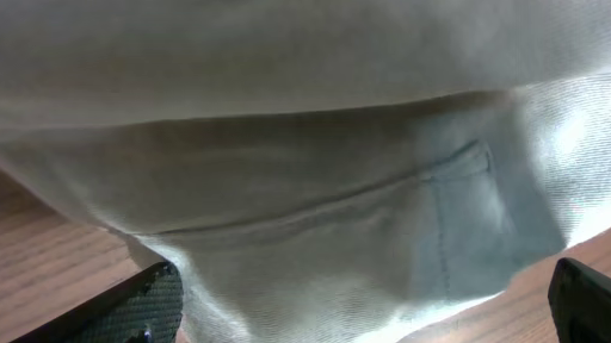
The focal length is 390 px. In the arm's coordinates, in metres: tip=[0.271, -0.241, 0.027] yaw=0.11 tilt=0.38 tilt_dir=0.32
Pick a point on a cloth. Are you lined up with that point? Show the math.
Cloth: pixel (464, 141)
Spot straight below the gripper: (335, 248)
Gap right in the image ≈ 0.041 m
Gap up in the image ≈ 0.026 m
Image right, in the arm's axes = (cos(yaw), sin(yaw)) = (cos(0.11), sin(0.11)) = (0.994, 0.110)
Image up, in the arm's axes = (-sin(yaw), cos(yaw)) = (-0.110, 0.994)
Move = gap right × image right + gap up × image up = 0.041 × (0.994, 0.110) + 0.026 × (-0.110, 0.994) = (0.038, 0.030) m
New position = tip + move = (0.271, -0.241) + (0.038, 0.030) = (0.309, -0.211) m
Length of the move = √(0.038² + 0.030²) = 0.048 m
Lined up (within 0.02 m)? 0.048 ≥ 0.02, so no
